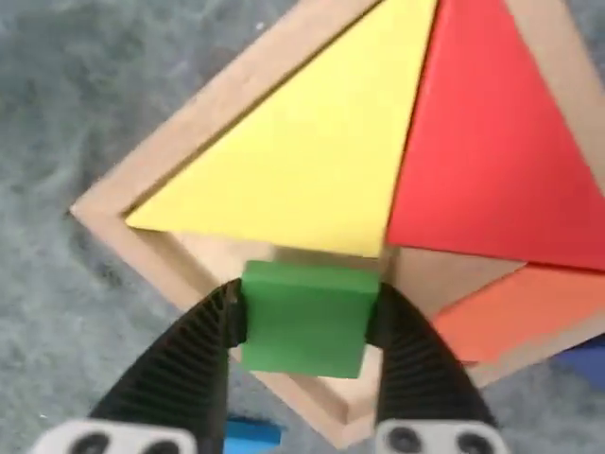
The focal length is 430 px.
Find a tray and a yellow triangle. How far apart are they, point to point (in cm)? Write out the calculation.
Tray: at (162, 170), depth ≈ 11.3 cm
Yellow triangle: at (294, 161), depth ≈ 11.0 cm
Gap across the image ≈ 3.5 cm
Depth gap = 11.3 − 11.0 = 0.3 cm
Total distance = √(gap across the image² + depth gap²) = √(3.5² + 0.3²) = 3.5 cm
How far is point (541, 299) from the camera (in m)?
0.130
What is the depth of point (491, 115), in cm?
10.7
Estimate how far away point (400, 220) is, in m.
0.119
